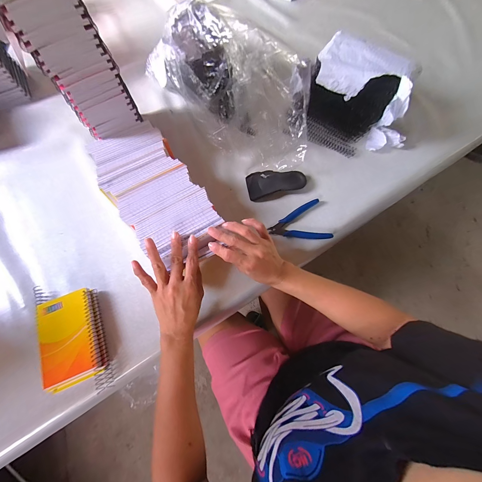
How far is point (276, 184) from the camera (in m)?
0.49
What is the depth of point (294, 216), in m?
0.46
